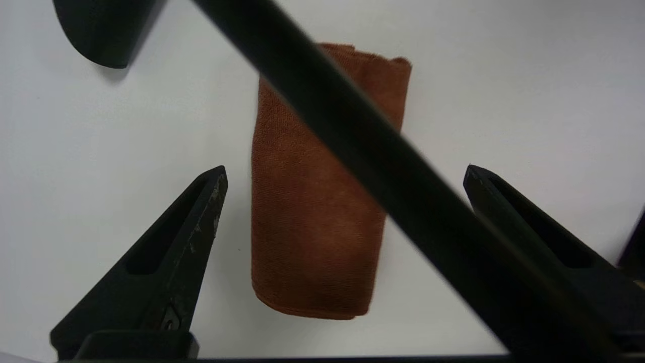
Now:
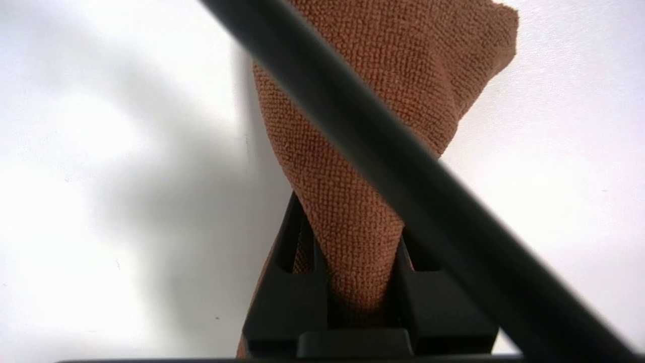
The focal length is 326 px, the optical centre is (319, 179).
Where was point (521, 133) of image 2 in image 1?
[425, 137]
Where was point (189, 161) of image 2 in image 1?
[233, 146]
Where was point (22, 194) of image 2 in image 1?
[138, 161]
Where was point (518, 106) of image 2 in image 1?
[422, 121]
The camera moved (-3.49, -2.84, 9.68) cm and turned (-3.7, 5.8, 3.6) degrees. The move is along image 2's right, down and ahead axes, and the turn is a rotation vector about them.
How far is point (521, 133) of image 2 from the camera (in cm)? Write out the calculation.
Match in image 1: (425, 137)
Lens distortion: small
Without the rotation = (425, 137) rotated by (3.7, -5.8, -3.6) degrees = (387, 111)
Disparity in x = 387 − 521 = -134 px
Pixels from centre = 387 − 319 = 68 px
Depth = (focal length × move right − pixels from centre × move ahead) / disparity = (326 × (-3.49) − 68 × 9.68) / (-134) = (-1137.74 − 658.24) / (-134) = -1795.98 / (-134) = 13.4 cm
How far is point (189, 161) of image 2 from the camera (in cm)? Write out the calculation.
Match in image 1: (233, 146)
Lens distortion: small
Without the rotation = (233, 146) rotated by (3.7, -5.8, -3.6) degrees = (193, 130)
Disparity in y = 130 − 161 = -31 px
Pixels from centre = 130 − 179 = -49 px
Depth = (focal length × move down − pixels from centre × move ahead) / disparity = (326 × (-2.84) − (-49) × 9.68) / (-31) = (-925.84 − (-474.32)) / (-31) = -451.52 / (-31) = 14.6 cm
